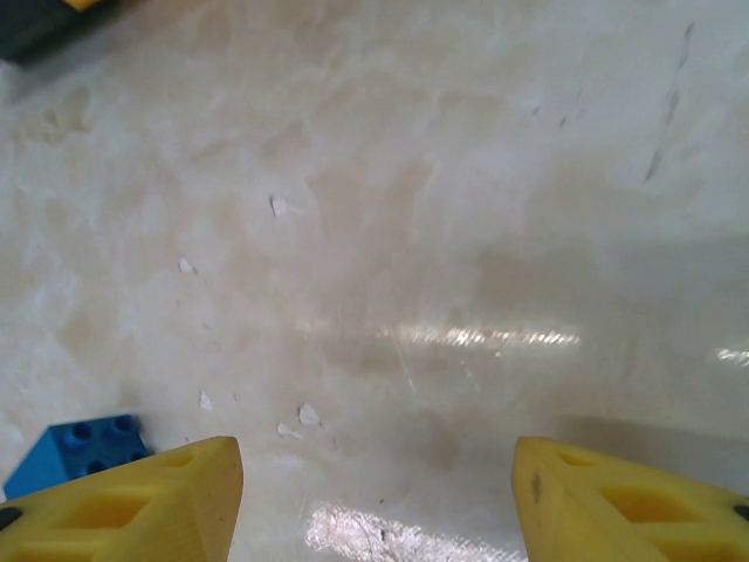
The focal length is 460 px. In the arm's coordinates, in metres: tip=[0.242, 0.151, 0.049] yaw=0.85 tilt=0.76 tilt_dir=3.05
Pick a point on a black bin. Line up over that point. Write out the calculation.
Black bin: pixel (35, 27)
Spot straight below the gripper: (447, 430)
Gap right in the image ≈ -0.180 m
Gap up in the image ≈ 0.167 m
Image right, in the arm's axes = (cos(yaw), sin(yaw)) = (cos(0.85), sin(0.85)) = (0.660, 0.751)
Image up, in the arm's axes = (-sin(yaw), cos(yaw)) = (-0.751, 0.660)
Move = gap right * image right + gap up * image up = -0.180 * (0.660, 0.751) + 0.167 * (-0.751, 0.660) = (-0.244, -0.025) m
Goal = tip + move = (0.242, 0.151) + (-0.244, -0.025) = (-0.002, 0.126) m
Length of the move = sqrt((-0.244)^2 + (-0.025)^2) = 0.245 m
Already lined up (within 0.02 m)? 0.245 >= 0.02, so no
